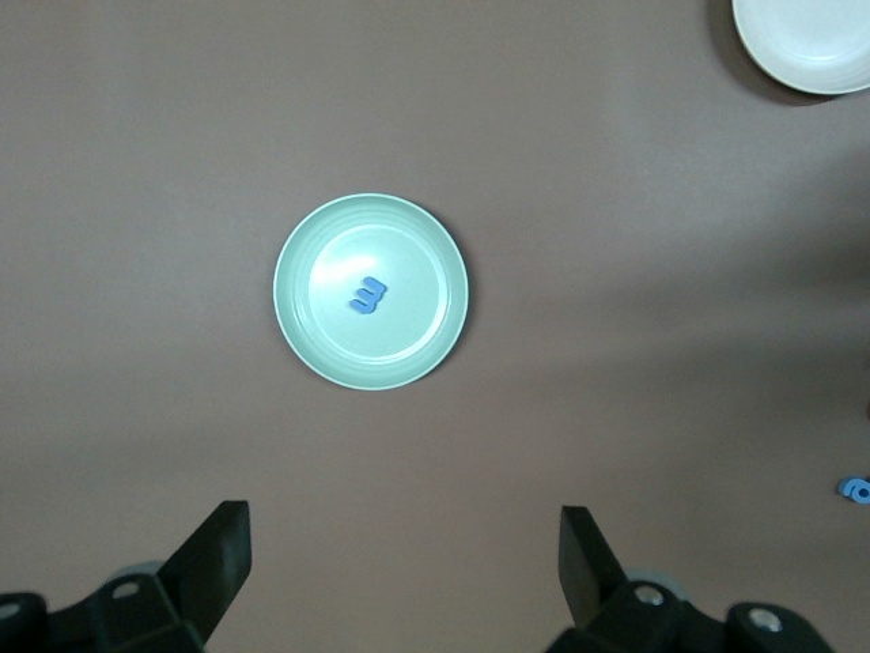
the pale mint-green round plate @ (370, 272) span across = 19.9 cm.
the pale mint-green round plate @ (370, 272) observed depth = 55.3 cm.
